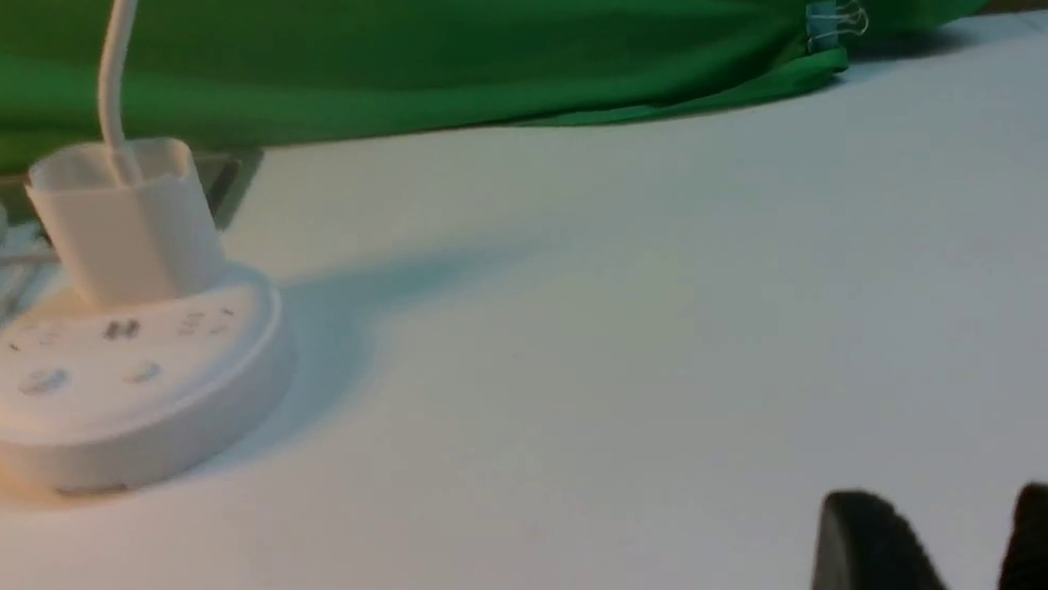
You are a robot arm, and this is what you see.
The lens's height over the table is 10 inches.
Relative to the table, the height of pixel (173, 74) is 2 inches.
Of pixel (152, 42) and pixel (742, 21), pixel (742, 21) is lower.
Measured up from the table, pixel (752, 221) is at 0 inches.
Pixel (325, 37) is 3 inches above the table.
